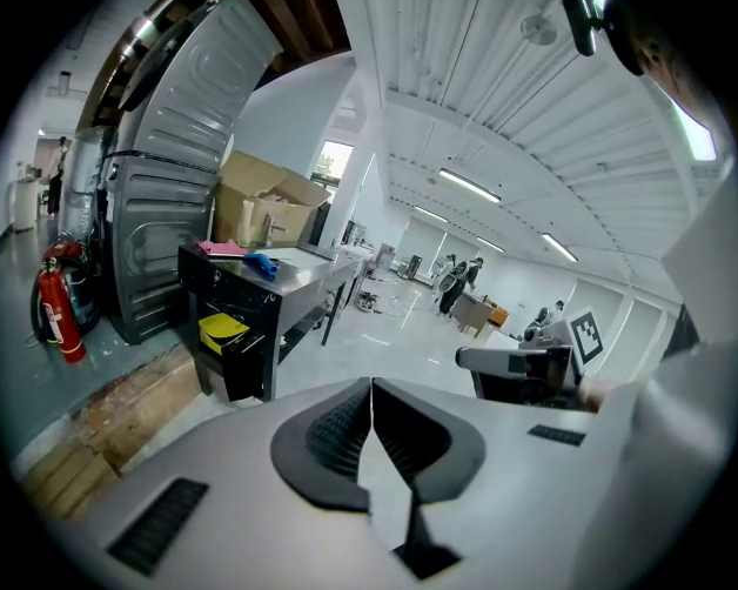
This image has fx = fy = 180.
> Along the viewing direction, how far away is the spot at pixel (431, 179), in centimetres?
I'd say 298.1 cm.
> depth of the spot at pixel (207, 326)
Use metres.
0.679 m from the camera.
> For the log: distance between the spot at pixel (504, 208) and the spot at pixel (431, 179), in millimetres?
Roughly 1858 mm.
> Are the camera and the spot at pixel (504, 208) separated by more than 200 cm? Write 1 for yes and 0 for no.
1
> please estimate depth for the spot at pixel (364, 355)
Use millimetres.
I'd estimate 1717 mm.
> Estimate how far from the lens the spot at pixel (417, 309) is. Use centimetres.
Depth: 377.8 cm.
